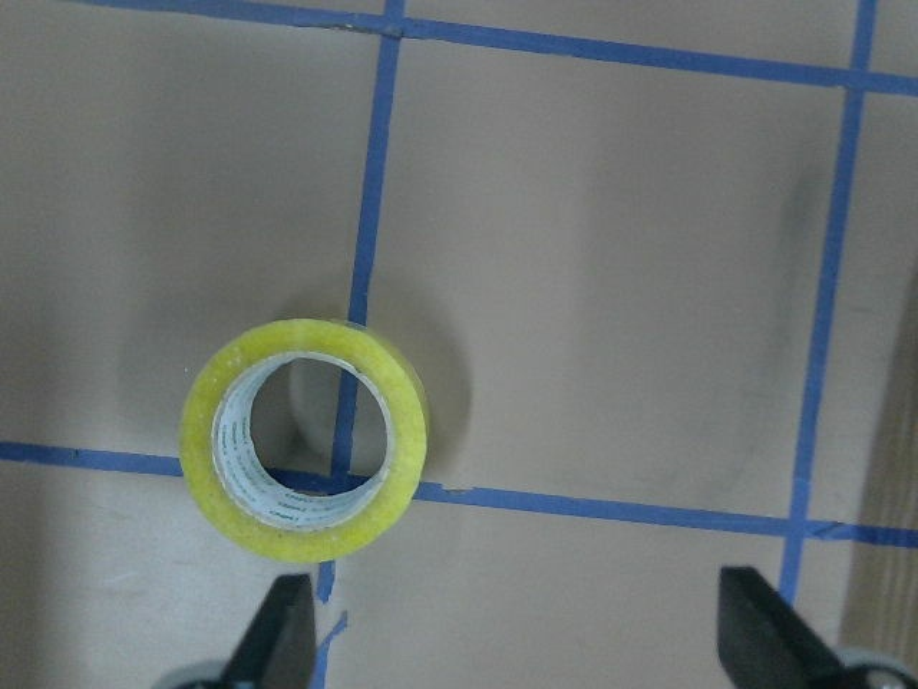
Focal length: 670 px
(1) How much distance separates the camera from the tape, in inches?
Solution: 12.0 inches.
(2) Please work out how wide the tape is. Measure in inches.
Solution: 4.3 inches.
